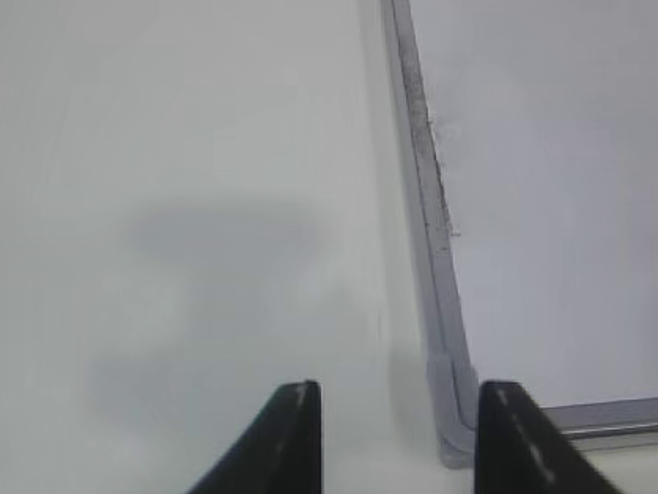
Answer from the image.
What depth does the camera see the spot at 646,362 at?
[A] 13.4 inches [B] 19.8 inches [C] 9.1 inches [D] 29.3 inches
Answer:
A
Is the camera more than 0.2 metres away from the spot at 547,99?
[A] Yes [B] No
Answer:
A
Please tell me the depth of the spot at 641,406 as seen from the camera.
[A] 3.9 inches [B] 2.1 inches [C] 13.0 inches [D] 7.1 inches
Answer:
C
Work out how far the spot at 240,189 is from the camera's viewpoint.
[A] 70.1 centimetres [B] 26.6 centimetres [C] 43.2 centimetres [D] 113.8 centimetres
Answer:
C
